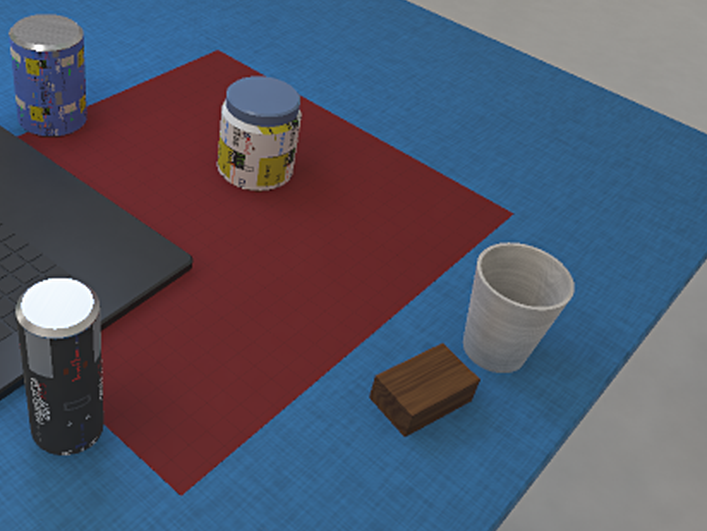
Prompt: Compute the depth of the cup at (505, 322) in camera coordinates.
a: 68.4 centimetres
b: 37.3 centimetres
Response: a

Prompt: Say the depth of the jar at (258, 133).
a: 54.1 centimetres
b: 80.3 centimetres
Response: b

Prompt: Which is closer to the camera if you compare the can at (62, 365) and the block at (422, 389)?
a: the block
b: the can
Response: b

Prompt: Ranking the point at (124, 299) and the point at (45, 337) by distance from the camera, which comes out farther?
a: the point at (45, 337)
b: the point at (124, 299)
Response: b

